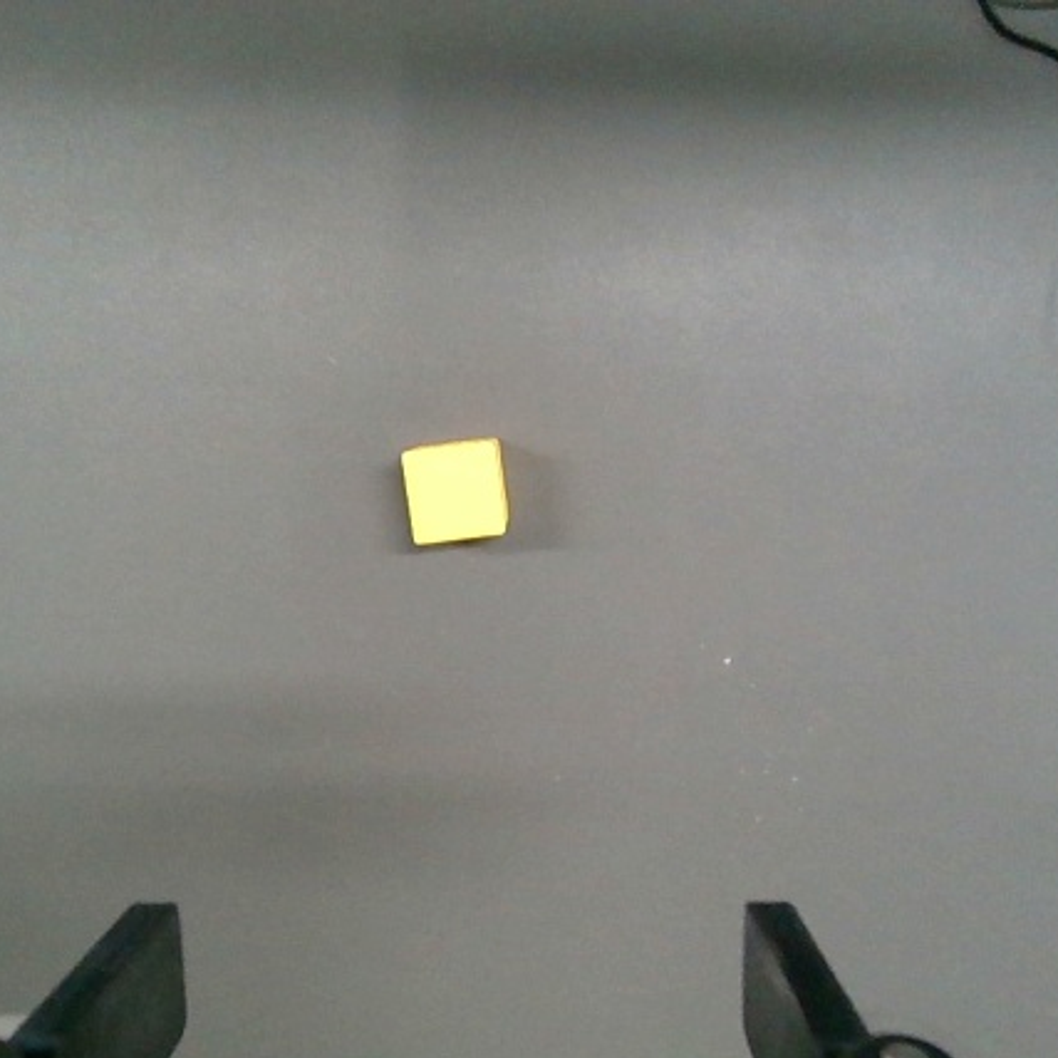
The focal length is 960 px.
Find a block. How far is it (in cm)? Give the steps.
Position in the image: (454, 476)
Opposite edges: (449, 441), (462, 539)
Span in the image = sqrt((462 - 449)**2 + (539 - 441)**2) = 99 px
Real span ~ 5.3 cm
Distance = focal length * real span / span in the image = 960 * 5.3 / 99 = 51.4 cm
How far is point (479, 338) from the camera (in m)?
0.547
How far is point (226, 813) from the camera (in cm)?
60.4
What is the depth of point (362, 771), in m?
0.597
